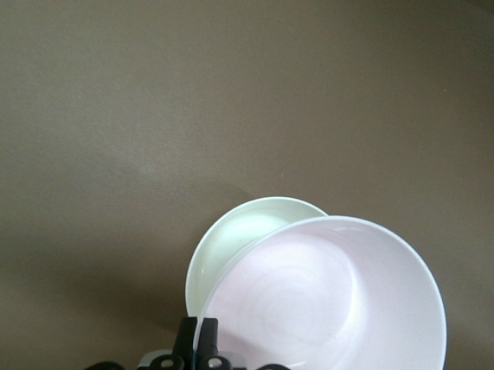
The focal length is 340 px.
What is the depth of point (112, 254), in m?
0.239
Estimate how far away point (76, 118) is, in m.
0.231
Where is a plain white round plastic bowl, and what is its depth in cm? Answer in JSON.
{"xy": [331, 298], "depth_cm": 18.6}
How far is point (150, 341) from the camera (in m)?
0.245
